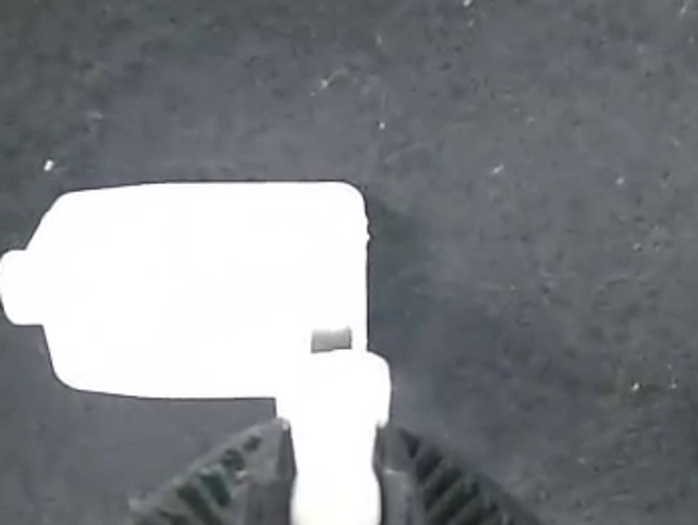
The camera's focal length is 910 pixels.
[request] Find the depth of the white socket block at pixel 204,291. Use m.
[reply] That's 0.132 m.
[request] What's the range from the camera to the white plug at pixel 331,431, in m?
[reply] That's 0.125 m.
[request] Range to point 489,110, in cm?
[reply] 13.7 cm, roughly.
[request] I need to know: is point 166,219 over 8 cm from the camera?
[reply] yep
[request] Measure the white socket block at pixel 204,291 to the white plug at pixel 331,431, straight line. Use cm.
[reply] roughly 2.7 cm
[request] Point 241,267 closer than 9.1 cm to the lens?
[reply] nope
